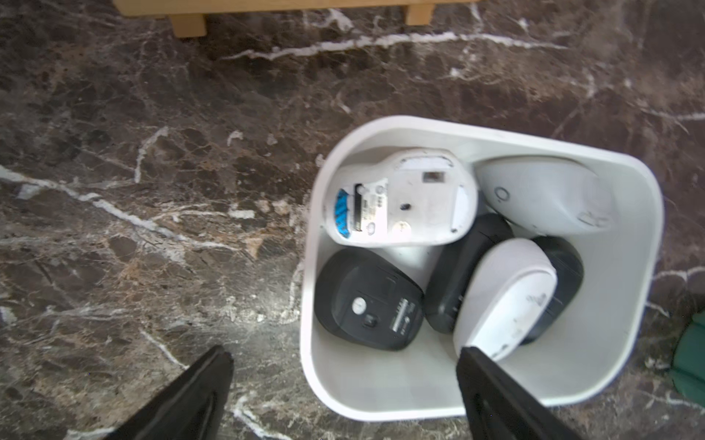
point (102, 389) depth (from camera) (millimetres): 176
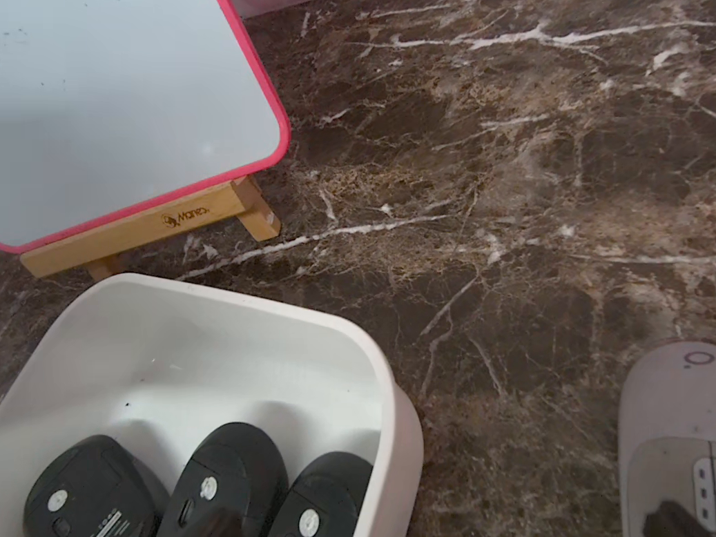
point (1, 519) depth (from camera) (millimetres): 284
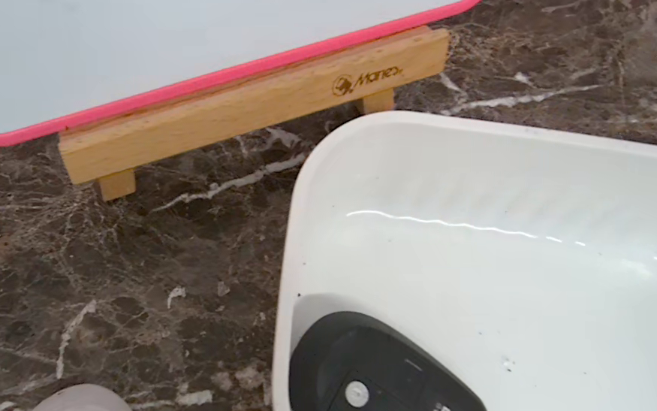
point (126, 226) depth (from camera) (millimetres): 259
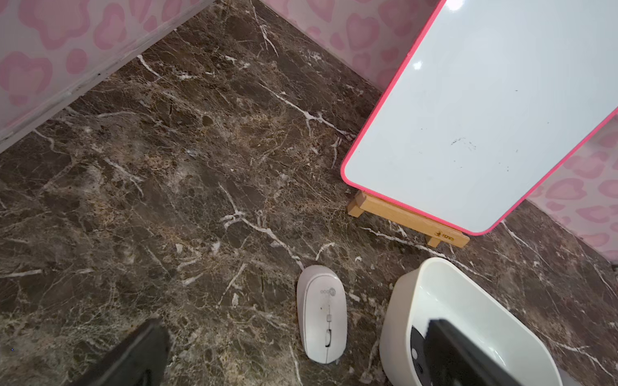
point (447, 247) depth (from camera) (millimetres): 488
